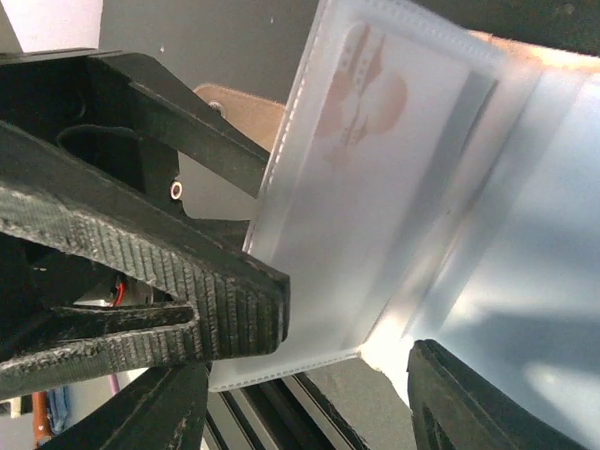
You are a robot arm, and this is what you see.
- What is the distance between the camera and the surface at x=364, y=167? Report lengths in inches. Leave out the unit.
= 3.2
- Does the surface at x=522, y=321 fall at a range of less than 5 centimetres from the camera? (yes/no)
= no
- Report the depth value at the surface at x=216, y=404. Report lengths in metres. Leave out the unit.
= 0.229
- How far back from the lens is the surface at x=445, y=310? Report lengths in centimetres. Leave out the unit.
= 11.7
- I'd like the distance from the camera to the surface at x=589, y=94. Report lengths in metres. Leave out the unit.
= 0.088
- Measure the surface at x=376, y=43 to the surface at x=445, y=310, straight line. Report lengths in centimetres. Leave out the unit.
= 8.2
